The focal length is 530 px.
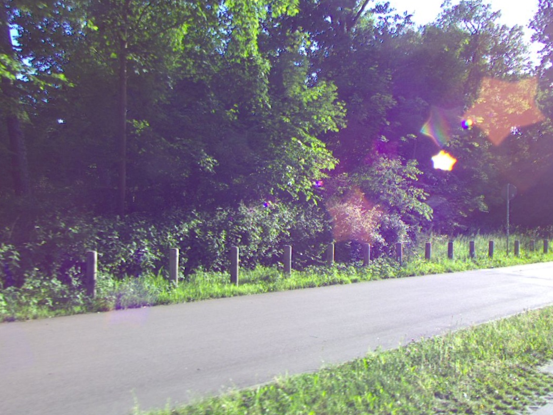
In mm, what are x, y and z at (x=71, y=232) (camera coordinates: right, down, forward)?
(-3619, 430, 8941)

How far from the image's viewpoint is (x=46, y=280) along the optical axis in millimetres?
7794

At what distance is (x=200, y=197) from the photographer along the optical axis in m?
17.0

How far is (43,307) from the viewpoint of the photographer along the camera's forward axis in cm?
743

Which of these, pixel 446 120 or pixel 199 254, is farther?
pixel 446 120

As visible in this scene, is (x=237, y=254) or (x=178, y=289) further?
(x=237, y=254)

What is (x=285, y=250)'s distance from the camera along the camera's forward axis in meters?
12.0

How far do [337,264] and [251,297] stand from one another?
4.40 meters

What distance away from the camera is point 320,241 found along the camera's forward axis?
46.4ft

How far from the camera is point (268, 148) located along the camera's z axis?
1419 centimetres

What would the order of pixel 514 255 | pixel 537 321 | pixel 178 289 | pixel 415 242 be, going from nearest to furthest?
pixel 537 321 → pixel 178 289 → pixel 415 242 → pixel 514 255

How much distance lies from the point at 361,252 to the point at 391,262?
859 mm

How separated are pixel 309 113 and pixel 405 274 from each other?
16.2 ft

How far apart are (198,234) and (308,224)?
13.5 ft

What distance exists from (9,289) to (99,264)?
2.10 m

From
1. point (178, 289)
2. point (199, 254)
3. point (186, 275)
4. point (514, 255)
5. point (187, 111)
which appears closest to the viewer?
point (178, 289)

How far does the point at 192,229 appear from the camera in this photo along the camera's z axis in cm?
1159

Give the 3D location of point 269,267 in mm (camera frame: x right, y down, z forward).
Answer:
(-184, 1337, 12287)

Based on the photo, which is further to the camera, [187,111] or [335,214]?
[335,214]

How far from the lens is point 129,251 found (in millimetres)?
9686

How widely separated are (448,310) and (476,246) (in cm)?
1072

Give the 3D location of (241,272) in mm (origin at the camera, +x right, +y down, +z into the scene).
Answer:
(-790, 1376, 11577)

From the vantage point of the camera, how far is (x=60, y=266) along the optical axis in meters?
8.97
